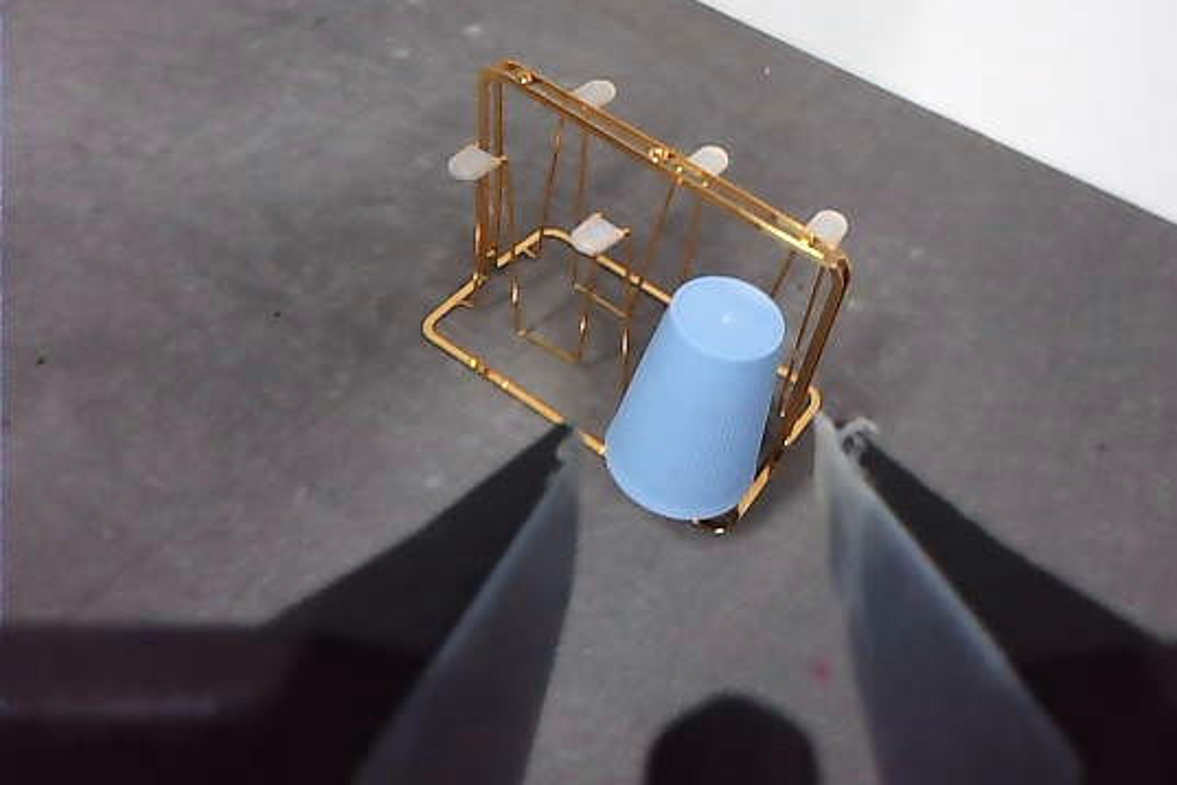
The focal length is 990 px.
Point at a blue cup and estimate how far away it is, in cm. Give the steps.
Location: (684, 435)
Opposite edges: (653, 511), (757, 289)
Apparent size = √((757 - 653)² + (511 - 289)²) = 245 px
Physical size ≈ 12.7 cm
Distance from the camera = focal length · physical size / apparent size = 990 · 12.7 / 245 = 51.3 cm
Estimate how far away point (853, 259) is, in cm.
72.8
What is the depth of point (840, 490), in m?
0.119
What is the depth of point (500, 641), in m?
0.092
